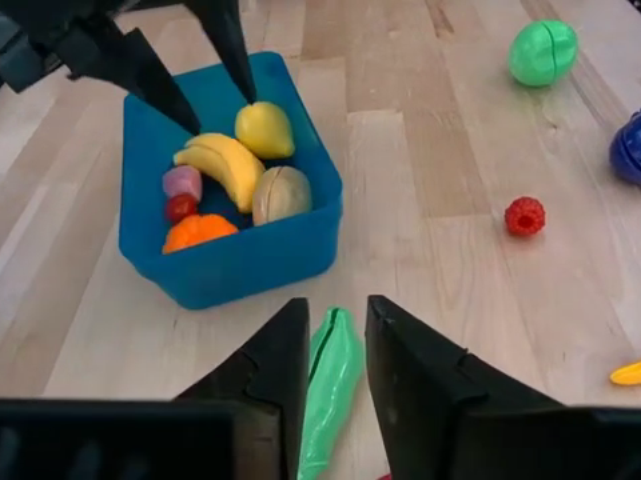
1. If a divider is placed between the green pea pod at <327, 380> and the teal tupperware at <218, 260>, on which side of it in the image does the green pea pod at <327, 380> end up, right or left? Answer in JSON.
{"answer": "right"}
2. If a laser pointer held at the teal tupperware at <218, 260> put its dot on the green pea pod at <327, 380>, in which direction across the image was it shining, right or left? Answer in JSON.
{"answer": "right"}
